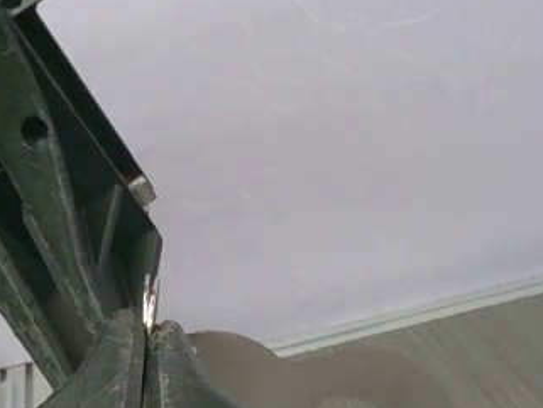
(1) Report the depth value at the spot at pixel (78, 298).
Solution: 188 mm
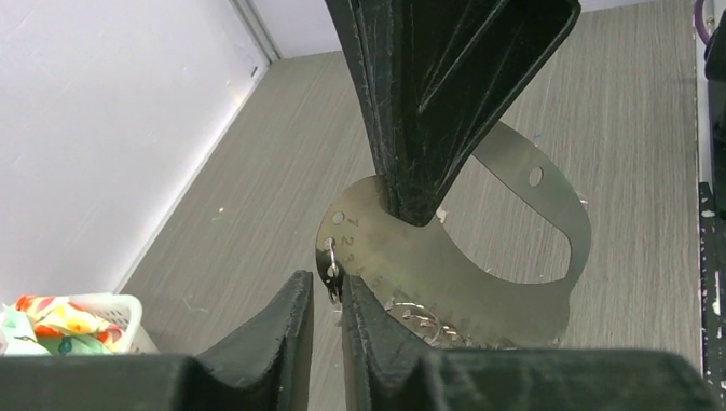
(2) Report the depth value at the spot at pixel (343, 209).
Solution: 152 mm
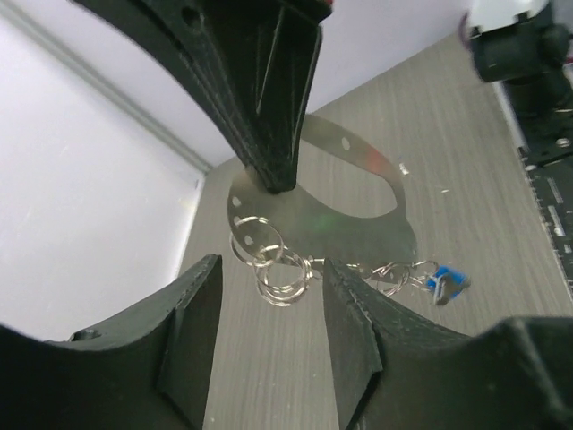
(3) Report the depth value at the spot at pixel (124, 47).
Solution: 837 mm
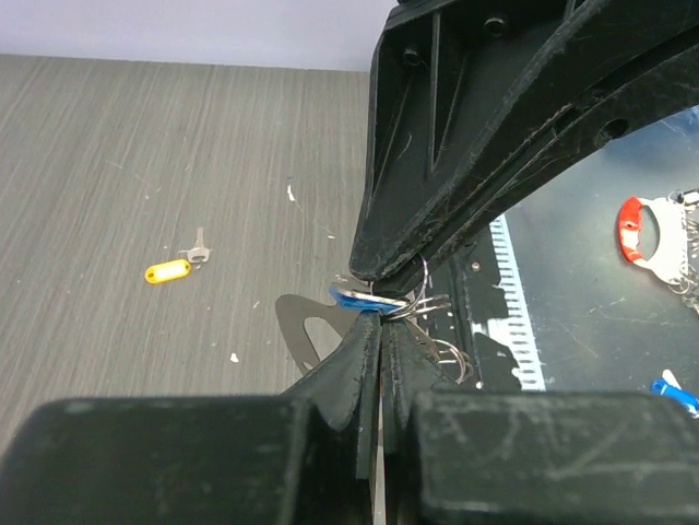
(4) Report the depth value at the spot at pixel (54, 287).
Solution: 538 mm
